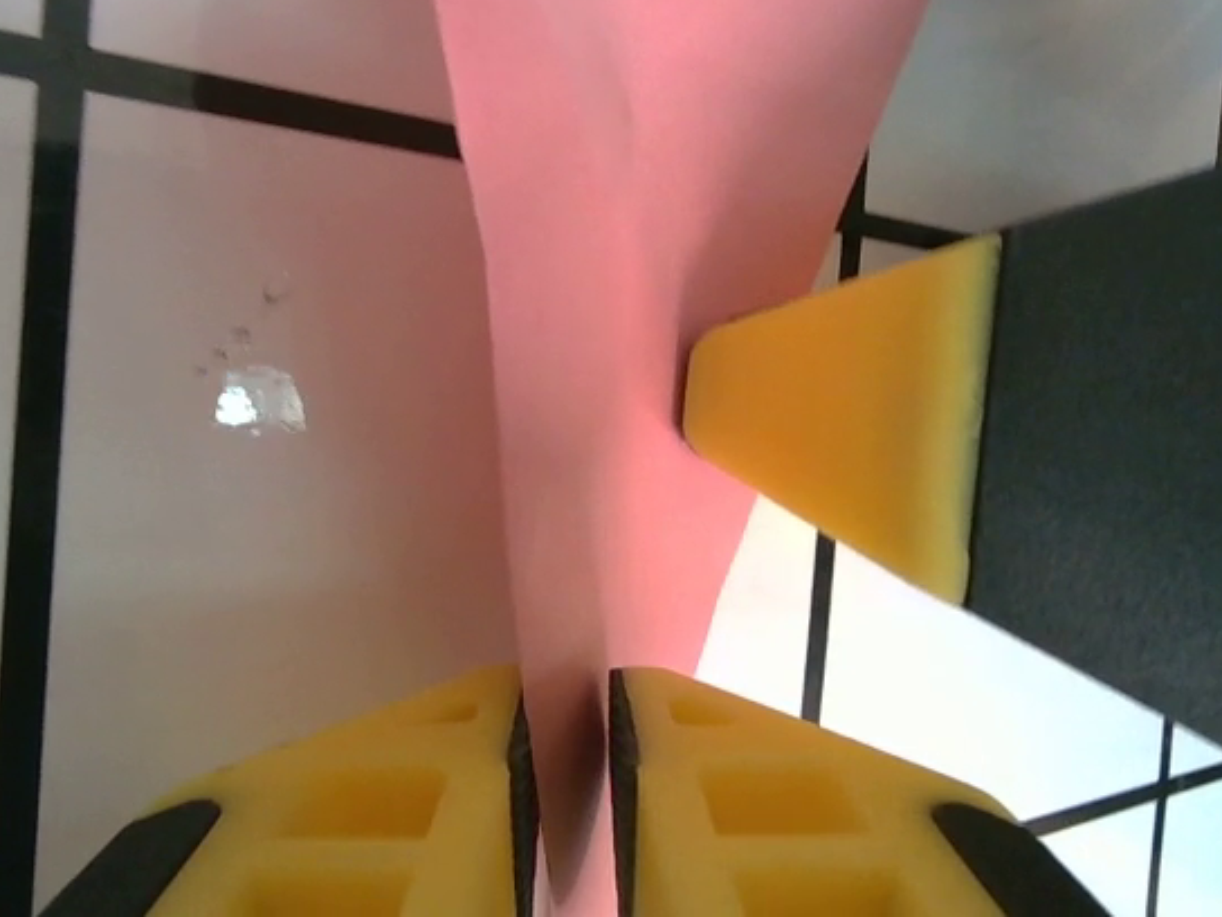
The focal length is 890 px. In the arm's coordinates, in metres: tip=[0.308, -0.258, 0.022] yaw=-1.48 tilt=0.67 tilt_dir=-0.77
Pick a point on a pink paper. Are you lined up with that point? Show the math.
Pink paper: pixel (681, 16)
Going straight down, the gripper lands at: (551, 689)
Error right in the image ~ 0.021 m
Error up in the image ~ 0.078 m
Image right, in the arm's axes = (cos(yaw), sin(yaw)) = (cos(-1.48), sin(-1.48)) = (0.091, -0.996)
Image up, in the arm's axes = (-sin(yaw), cos(yaw)) = (0.996, 0.091)
Move = error right * image right + error up * image up = 0.021 * (0.091, -0.996) + 0.078 * (0.996, 0.091) = (0.080, -0.014) m
New position = tip + move = (0.308, -0.258) + (0.080, -0.014) = (0.388, -0.272) m
Distance to move = sqrt(0.080**2 + (-0.014)**2) = 0.081 m
Lined up (within 0.02 m)? 0.081 >= 0.02, so no
